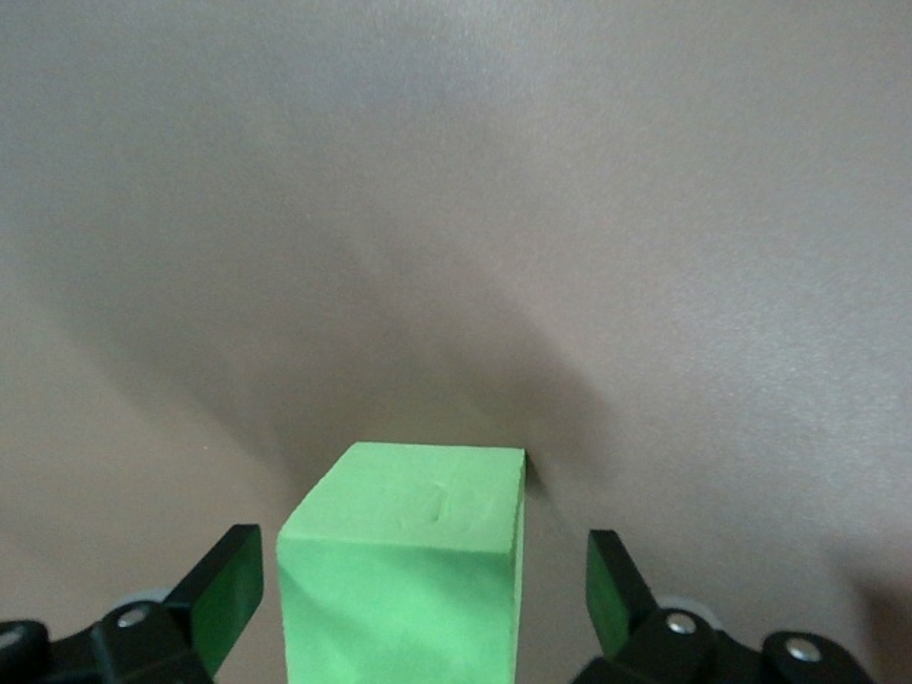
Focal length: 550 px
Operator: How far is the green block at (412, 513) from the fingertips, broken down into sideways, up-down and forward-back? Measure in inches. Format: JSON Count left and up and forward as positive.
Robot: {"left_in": 0.1, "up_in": 0.9, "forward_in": -0.9}
